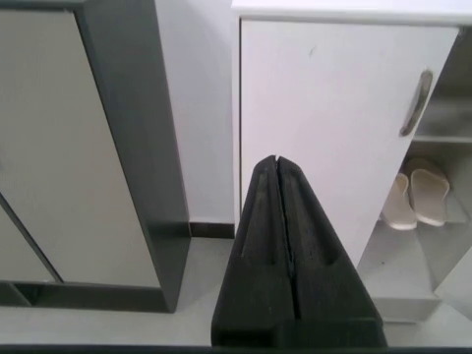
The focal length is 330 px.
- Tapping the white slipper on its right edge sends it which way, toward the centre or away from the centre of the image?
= toward the centre
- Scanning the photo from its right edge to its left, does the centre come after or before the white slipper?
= after
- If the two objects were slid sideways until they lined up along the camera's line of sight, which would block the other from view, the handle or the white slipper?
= the handle
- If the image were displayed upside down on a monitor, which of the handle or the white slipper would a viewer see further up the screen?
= the white slipper
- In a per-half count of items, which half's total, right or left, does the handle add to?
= right
